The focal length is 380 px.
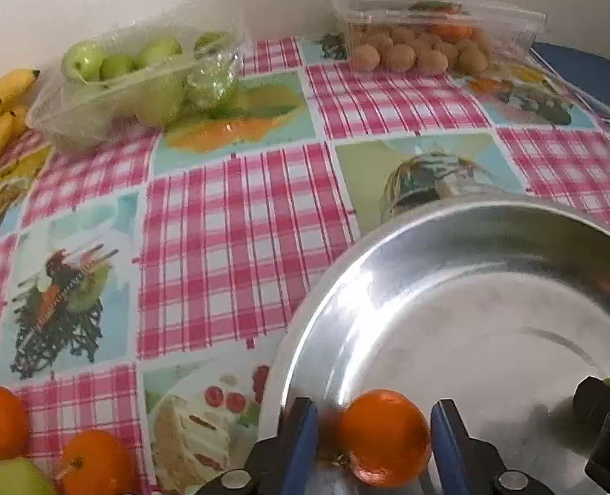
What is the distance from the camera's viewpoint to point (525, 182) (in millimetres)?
213

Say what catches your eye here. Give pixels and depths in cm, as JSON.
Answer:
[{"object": "large steel bowl", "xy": [487, 257], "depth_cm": 17.3}, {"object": "orange", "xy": [383, 437], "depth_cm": 10.3}]

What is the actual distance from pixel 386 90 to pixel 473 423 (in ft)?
0.811

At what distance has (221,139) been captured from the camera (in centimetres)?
25.2

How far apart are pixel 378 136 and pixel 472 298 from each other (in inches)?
4.95

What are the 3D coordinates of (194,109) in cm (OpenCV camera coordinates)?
(-8.6, -10.6, 26.7)

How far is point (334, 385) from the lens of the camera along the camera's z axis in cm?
14.6

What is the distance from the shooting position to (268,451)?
0.273ft

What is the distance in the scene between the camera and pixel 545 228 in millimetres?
164

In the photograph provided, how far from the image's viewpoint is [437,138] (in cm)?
23.8

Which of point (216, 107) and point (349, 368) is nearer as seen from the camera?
point (349, 368)

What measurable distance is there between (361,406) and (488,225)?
0.109 m

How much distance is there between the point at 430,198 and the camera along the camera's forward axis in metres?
0.209

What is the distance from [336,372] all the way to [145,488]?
0.104 meters

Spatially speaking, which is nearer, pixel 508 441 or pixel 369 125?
pixel 508 441

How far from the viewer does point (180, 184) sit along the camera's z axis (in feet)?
0.762

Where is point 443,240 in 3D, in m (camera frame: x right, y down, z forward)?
(0.063, -0.004, 0.166)
